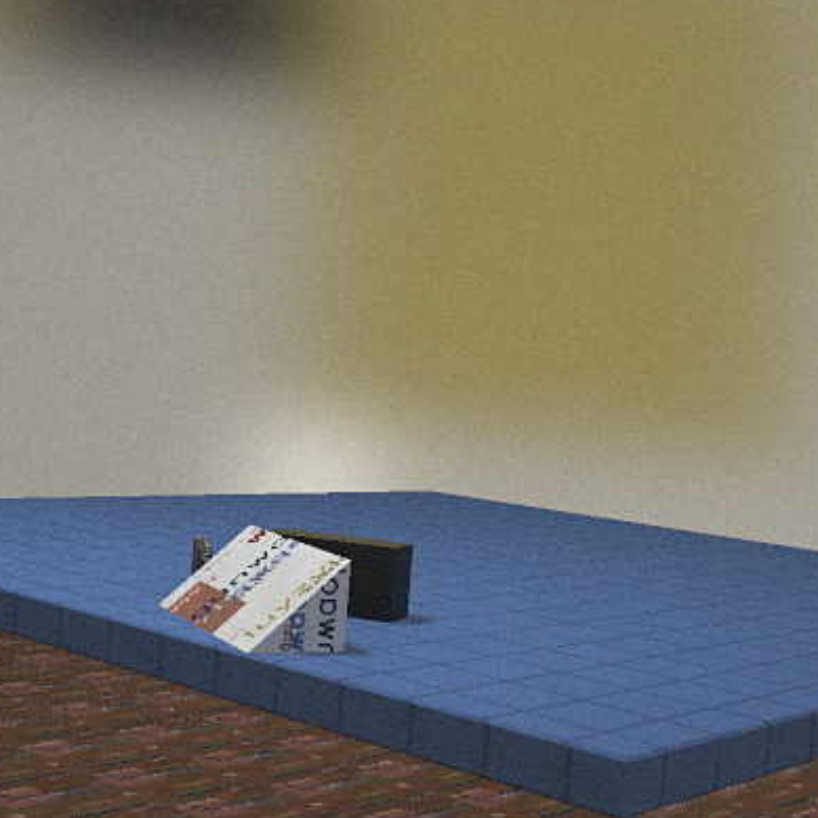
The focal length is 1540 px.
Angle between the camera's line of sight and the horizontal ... 2 deg
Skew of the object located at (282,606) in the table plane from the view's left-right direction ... 62 deg
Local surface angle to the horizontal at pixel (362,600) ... 90 deg
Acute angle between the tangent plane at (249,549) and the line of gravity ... 48 deg
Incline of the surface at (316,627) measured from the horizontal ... 90 deg
